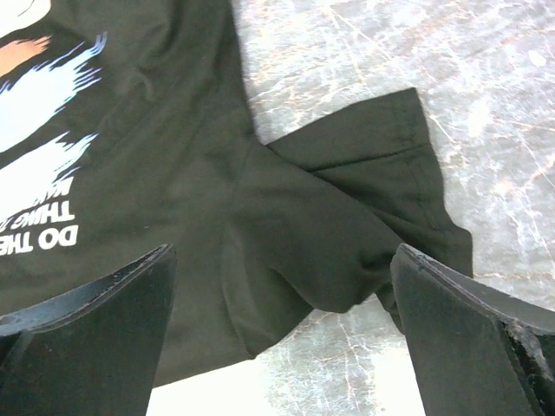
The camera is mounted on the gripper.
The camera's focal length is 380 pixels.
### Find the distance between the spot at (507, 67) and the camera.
Approx. 22.5 cm

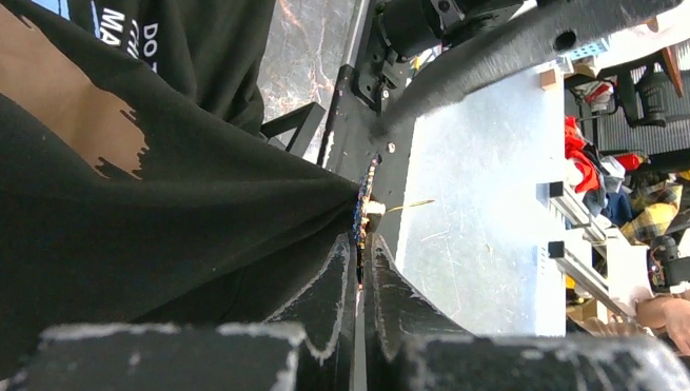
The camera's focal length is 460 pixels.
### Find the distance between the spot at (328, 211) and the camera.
Approx. 17.8 cm

